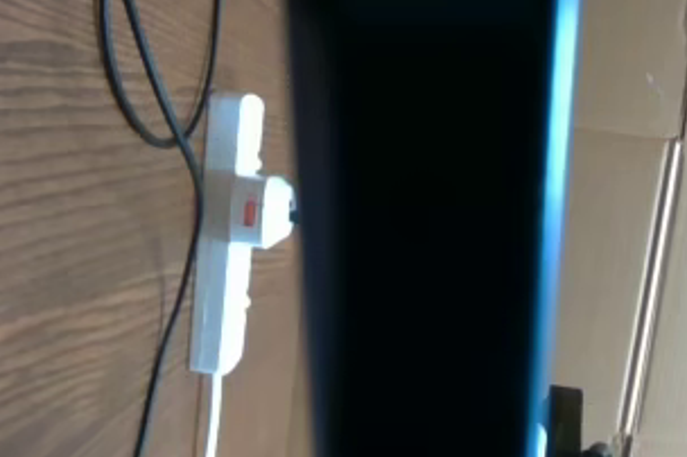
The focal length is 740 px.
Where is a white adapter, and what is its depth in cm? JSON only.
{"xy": [245, 197], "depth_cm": 50.7}
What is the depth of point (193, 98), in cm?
48.2
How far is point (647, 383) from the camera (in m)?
0.944
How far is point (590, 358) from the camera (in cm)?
94.5
